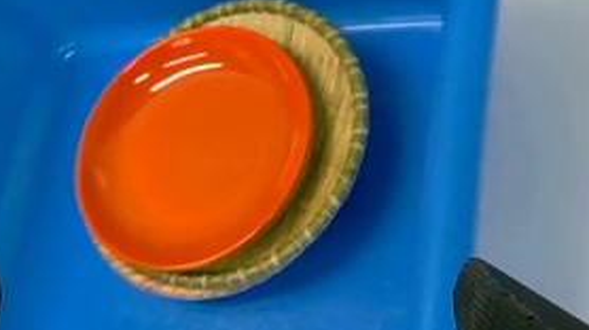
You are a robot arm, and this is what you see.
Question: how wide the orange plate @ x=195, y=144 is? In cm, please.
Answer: It measures about 15.0 centimeters.

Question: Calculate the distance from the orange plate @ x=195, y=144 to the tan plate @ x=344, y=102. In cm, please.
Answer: I get 9.0 centimeters.

